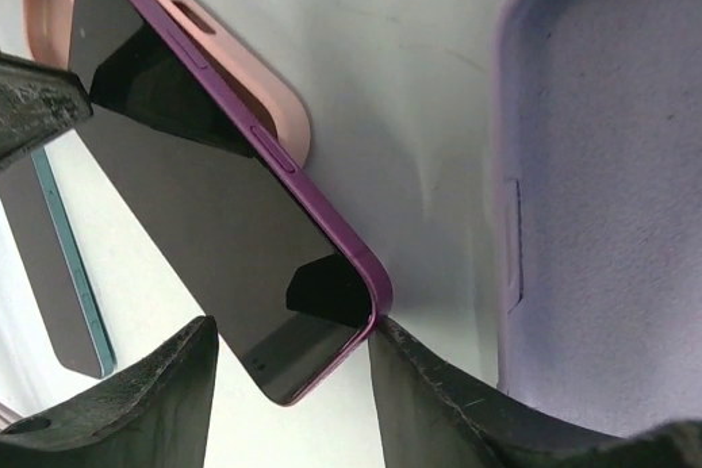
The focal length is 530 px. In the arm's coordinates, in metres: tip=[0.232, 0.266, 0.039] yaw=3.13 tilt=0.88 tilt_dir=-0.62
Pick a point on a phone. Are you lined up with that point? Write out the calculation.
Phone: pixel (295, 290)
Where the gripper would land if lowered vertically: (308, 321)
Error right in the image ≈ -0.005 m
Error up in the image ≈ 0.009 m
Image right, in the arm's axes = (cos(yaw), sin(yaw)) = (cos(3.13), sin(3.13)) = (-1.000, 0.012)
Image up, in the arm's axes = (-sin(yaw), cos(yaw)) = (-0.012, -1.000)
Move = error right × image right + error up × image up = -0.005 × (-1.000, 0.012) + 0.009 × (-0.012, -1.000) = (0.005, -0.009) m
Goal = tip + move = (0.232, 0.266) + (0.005, -0.009) = (0.237, 0.257) m
Length of the move = √(0.005² + (-0.009)²) = 0.010 m
Lined up (within 0.02 m)? 0.010 < 0.02, so yes
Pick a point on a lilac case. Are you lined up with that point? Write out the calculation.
Lilac case: pixel (607, 141)
Where the gripper would land if lowered vertically: (308, 321)
Error right in the image ≈ 0.062 m
Error up in the image ≈ 0.058 m
Image right, in the arm's axes = (cos(yaw), sin(yaw)) = (cos(3.13), sin(3.13)) = (-1.000, 0.012)
Image up, in the arm's axes = (-sin(yaw), cos(yaw)) = (-0.012, -1.000)
Move = error right × image right + error up × image up = 0.062 × (-1.000, 0.012) + 0.058 × (-0.012, -1.000) = (-0.063, -0.057) m
Goal = tip + move = (0.232, 0.266) + (-0.063, -0.057) = (0.169, 0.209) m
Length of the move = √((-0.063)² + (-0.057)²) = 0.085 m
Lined up (within 0.02 m)? 0.085 ≥ 0.02, so no
